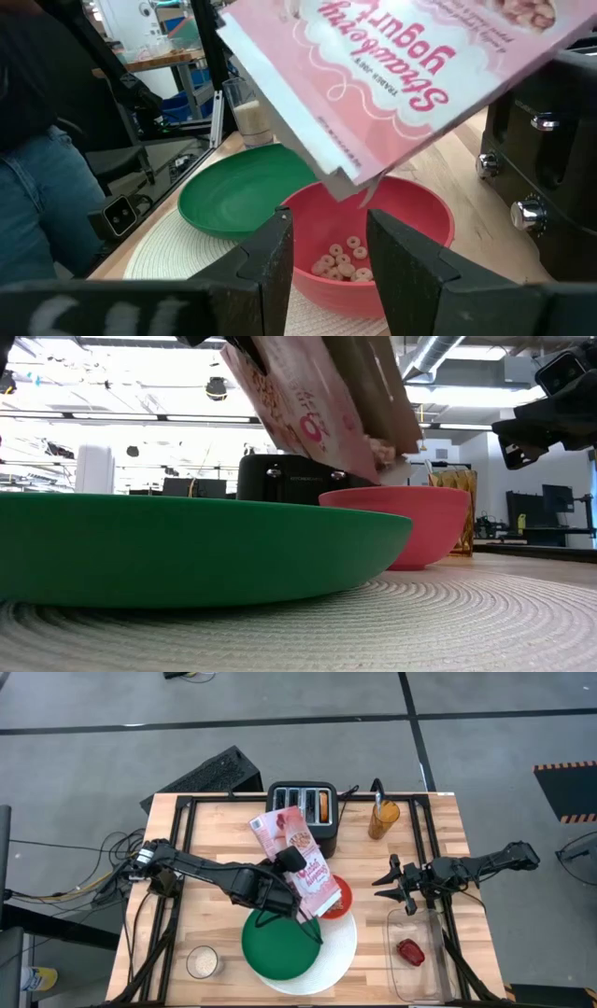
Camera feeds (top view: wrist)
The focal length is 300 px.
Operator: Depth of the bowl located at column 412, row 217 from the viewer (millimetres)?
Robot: 290
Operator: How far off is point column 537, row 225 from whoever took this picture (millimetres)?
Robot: 265
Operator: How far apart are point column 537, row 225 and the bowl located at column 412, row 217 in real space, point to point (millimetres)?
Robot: 106
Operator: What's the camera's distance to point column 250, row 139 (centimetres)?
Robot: 62.4
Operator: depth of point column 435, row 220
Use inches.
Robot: 10.4
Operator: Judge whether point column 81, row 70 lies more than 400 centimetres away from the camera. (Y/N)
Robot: N
